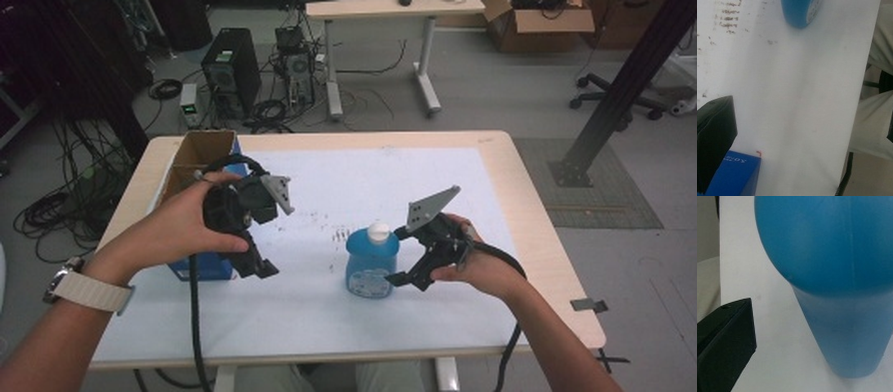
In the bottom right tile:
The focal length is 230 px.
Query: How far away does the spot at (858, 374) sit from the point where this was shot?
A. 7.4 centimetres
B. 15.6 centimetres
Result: B
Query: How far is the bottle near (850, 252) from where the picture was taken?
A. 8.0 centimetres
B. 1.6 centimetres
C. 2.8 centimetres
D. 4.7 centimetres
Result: D
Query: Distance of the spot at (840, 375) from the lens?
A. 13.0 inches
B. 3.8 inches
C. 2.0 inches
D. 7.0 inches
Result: D
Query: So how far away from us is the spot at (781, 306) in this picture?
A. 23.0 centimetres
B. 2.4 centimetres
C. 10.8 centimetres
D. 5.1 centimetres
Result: A
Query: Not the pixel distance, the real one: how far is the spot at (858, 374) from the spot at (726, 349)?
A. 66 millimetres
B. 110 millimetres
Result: B
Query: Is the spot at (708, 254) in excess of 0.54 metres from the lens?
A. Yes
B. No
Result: A
